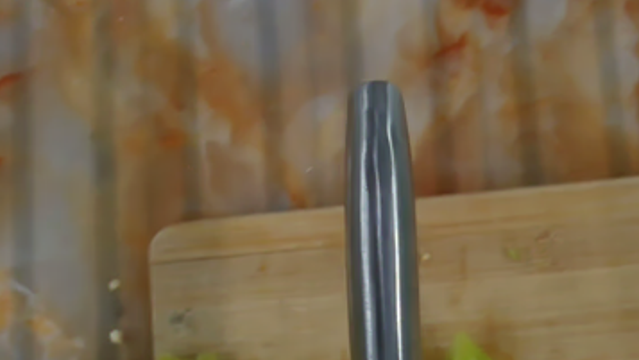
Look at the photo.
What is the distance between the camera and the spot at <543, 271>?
34.6 cm
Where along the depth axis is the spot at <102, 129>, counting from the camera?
40.4 cm
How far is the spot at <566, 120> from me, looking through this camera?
37.4 cm
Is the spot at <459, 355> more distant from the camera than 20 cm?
yes
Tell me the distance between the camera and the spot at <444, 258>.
35.3 cm
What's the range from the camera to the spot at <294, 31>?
40.2 cm
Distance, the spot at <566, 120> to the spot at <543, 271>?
7.6 cm
